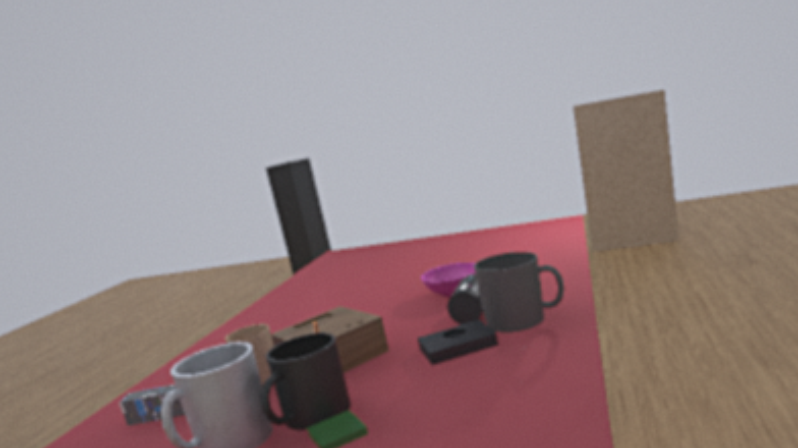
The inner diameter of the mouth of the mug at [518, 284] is 9.0 centimeters.
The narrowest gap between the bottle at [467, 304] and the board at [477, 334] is 2.9 centimeters.
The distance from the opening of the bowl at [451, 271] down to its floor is 3.8 centimeters.
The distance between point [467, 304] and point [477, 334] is 9.6 centimeters.
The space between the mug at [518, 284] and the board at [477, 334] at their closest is 1.0 centimeters.
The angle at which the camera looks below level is 10 degrees.
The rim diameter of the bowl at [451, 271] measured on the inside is 10.5 centimeters.
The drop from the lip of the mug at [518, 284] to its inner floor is 9.2 centimeters.
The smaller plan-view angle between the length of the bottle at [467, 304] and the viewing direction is 20 degrees.
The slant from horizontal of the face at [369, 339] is 90 degrees.
